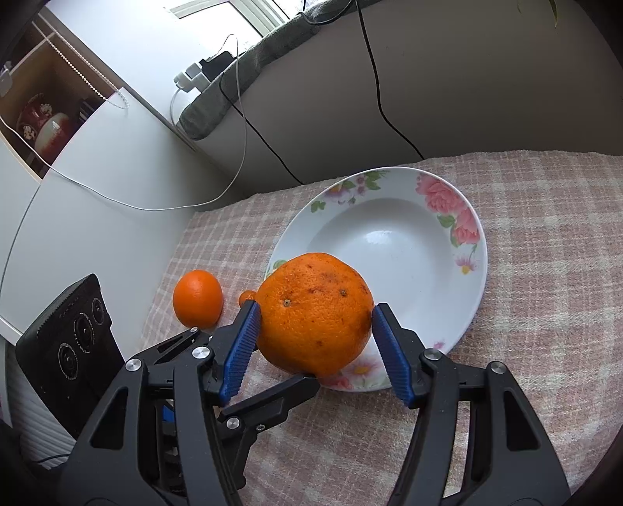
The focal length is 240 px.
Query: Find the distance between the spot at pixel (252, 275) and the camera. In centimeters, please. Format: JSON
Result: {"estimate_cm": 28.2}
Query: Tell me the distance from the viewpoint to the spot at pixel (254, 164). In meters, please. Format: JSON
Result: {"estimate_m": 0.512}
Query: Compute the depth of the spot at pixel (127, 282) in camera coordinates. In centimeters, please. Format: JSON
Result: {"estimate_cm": 41.7}
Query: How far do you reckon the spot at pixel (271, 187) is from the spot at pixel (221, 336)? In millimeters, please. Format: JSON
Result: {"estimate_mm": 518}
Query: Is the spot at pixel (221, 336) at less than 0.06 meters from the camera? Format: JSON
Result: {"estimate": false}
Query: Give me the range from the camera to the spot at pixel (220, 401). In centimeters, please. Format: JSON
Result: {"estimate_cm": 6.1}
